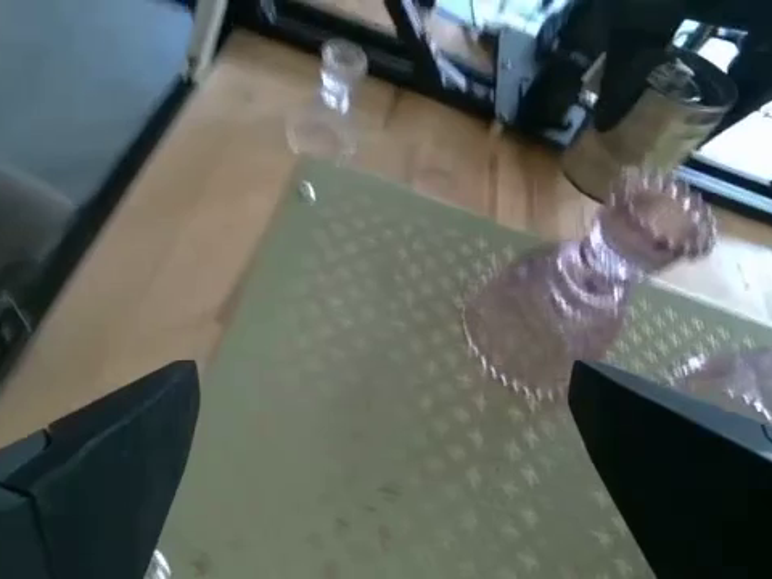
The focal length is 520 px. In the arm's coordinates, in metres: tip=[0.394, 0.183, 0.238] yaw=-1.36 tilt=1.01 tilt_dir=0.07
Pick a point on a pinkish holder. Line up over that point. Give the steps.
Pinkish holder: at (594, 274)
Going straight down, the gripper lands at: (321, 497)
Gap right in the image ≈ 0.096 m
Gap up in the image ≈ 0.074 m
Image right, in the arm's axes = (cos(yaw), sin(yaw)) = (cos(-1.36), sin(-1.36)) = (0.209, -0.978)
Image up, in the arm's axes = (-sin(yaw), cos(yaw)) = (0.978, 0.209)
Move = gap right × image right + gap up × image up = 0.096 × (0.209, -0.978) + 0.074 × (0.978, 0.209) = (0.092, -0.078) m
Goal = tip + move = (0.394, 0.183) + (0.092, -0.078) = (0.486, 0.105) m
Distance to move = √(0.092² + (-0.078)²) = 0.121 m
Lined up already (within 0.02 m)? 0.121 ≥ 0.02, so no
